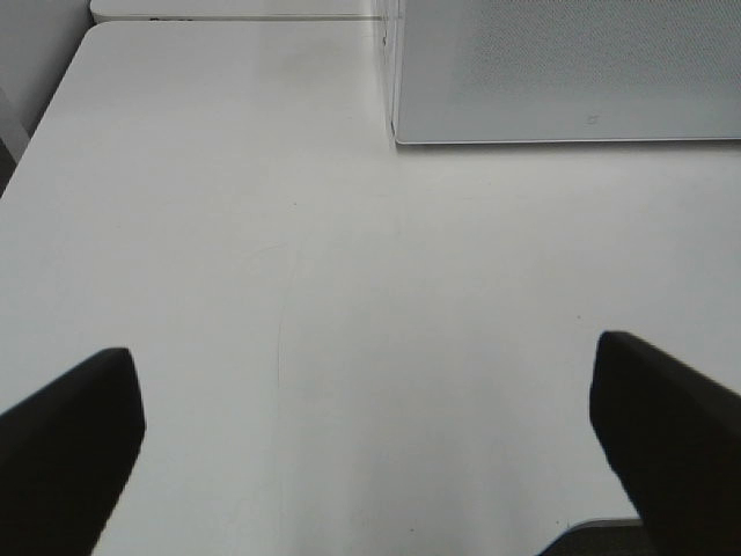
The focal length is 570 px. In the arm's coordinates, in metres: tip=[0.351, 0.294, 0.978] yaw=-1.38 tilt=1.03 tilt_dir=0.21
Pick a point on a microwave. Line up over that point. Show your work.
Microwave: at (556, 70)
Going straight down, the gripper lands: below the image
Offset right in the image ≈ 0.158 m
Offset up in the image ≈ 0.371 m
Image right, in the arm's axes = (cos(yaw), sin(yaw)) = (cos(-1.38), sin(-1.38)) = (0.190, -0.982)
Image up, in the arm's axes = (-sin(yaw), cos(yaw)) = (0.982, 0.190)
Move = offset right × image right + offset up × image up = 0.158 × (0.190, -0.982) + 0.371 × (0.982, 0.190) = (0.394, -0.085) m
New position = tip + move = (0.351, 0.294) + (0.394, -0.085) = (0.745, 0.209) m
Distance to move = √(0.394² + (-0.085)²) = 0.403 m
Already lined up (within 0.02 m)? 0.403 ≥ 0.02, so no
